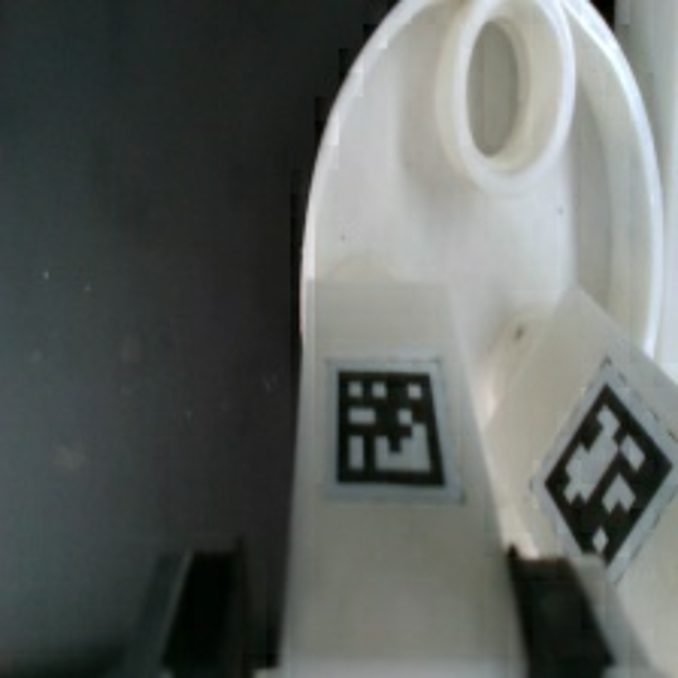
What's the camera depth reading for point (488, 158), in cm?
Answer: 14.0 centimeters
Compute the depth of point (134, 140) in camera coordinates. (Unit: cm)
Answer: 15.3 centimeters
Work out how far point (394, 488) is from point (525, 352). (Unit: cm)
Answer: 7.7 centimeters
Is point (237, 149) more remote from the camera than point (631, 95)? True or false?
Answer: true
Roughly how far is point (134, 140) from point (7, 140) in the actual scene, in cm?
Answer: 4.0 centimeters
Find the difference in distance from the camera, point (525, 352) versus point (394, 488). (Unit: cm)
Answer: 6.2 centimeters
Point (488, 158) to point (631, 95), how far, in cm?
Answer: 3.7 centimeters
